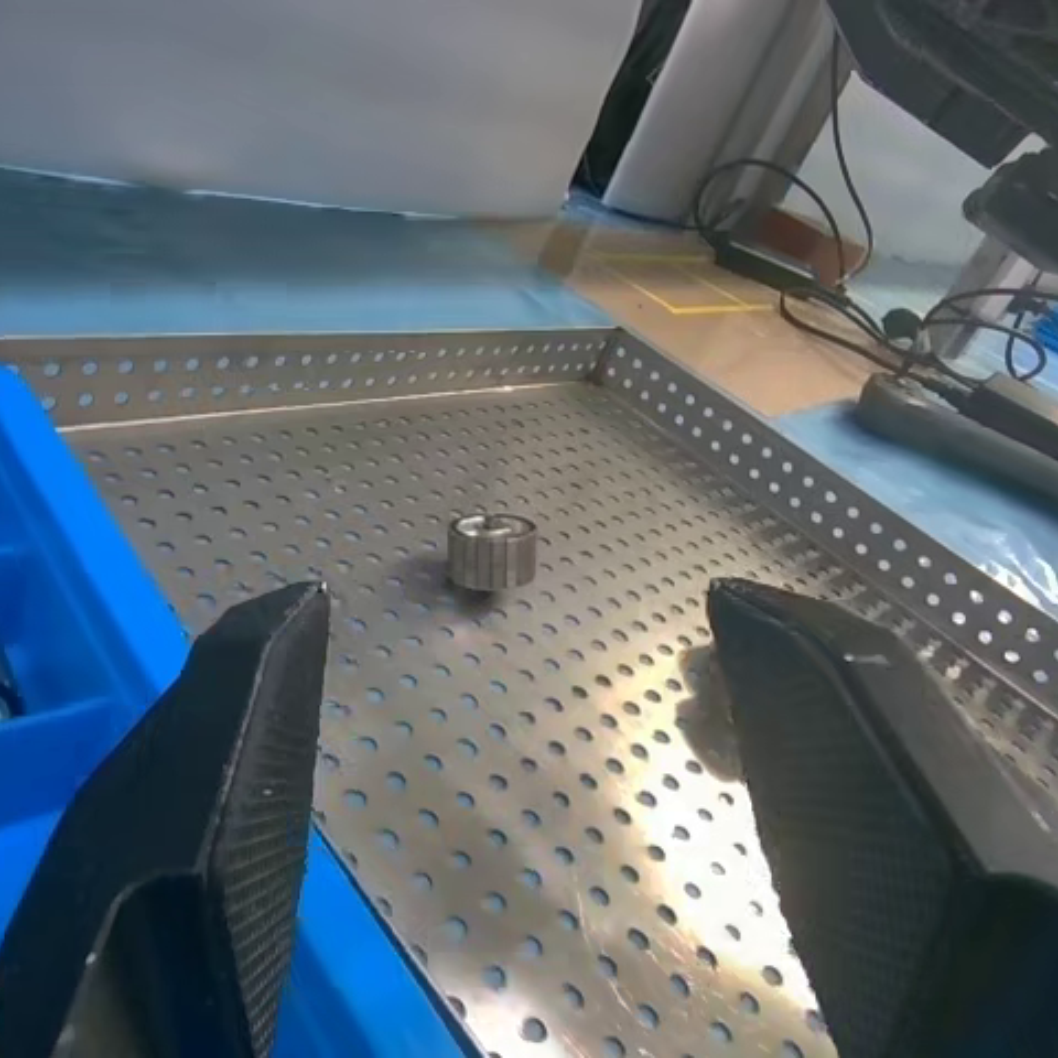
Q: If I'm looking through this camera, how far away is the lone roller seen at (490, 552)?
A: 32.4 centimeters
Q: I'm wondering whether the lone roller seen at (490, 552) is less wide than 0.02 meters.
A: No
